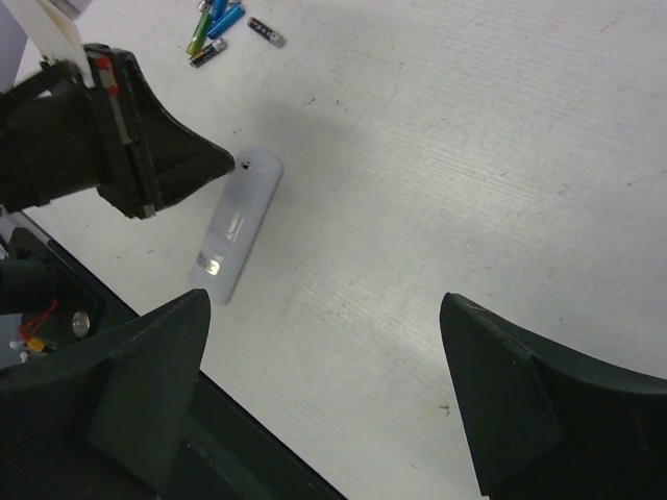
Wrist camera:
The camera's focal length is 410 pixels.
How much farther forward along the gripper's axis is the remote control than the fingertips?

Around 15.9 centimeters

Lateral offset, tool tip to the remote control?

Left by 7.6 centimeters

